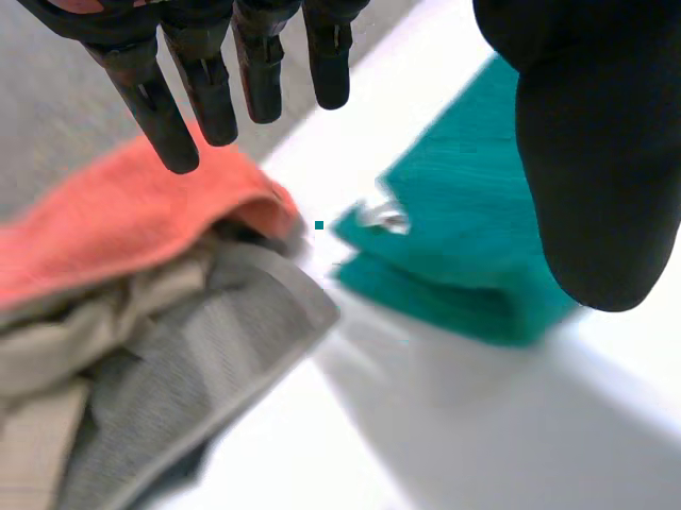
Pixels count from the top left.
Between point (426, 86) and point (391, 334), the one more in the foreground is point (391, 334).
Comparing point (54, 342) and point (433, 24), the more distant object is point (433, 24).
The camera sees point (501, 383) at a depth of 7.3 inches.
Point (426, 86) and point (501, 383) sit about 13.4 inches from each other.
A straight line from point (391, 334) to point (260, 163) would be 20.8 inches long.
Ranking point (260, 163) and point (566, 457) by depth, the farther comes out as point (260, 163).
